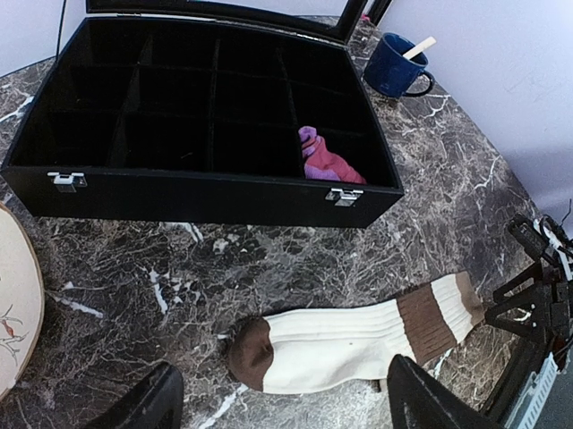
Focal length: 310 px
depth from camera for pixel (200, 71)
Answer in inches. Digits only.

11.8

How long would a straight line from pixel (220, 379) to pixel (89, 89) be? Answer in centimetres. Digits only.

33.1

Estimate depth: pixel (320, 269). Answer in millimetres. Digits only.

295

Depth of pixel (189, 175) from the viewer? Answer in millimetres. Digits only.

214

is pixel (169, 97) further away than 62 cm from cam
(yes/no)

No

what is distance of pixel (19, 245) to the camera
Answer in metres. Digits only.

0.195

